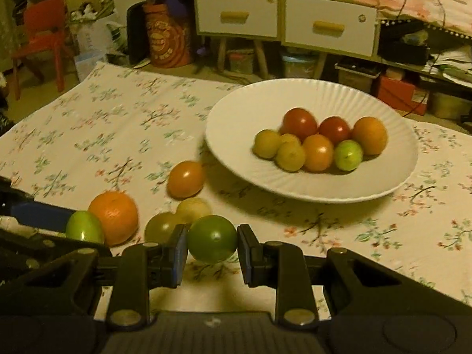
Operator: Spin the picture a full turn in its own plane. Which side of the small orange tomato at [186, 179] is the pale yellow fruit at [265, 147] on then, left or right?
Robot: right
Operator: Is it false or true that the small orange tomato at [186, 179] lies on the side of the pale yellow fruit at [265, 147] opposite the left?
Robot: false
